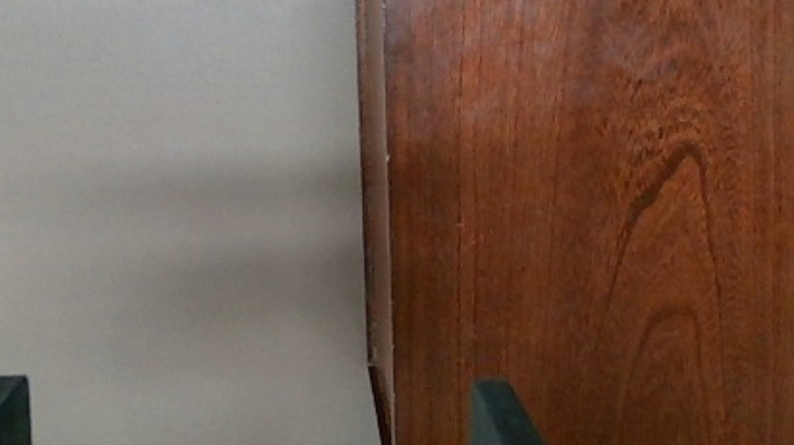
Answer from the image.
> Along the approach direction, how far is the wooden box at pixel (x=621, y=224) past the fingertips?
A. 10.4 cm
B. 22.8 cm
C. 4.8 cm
B
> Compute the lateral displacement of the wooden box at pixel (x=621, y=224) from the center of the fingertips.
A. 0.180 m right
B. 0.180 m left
A
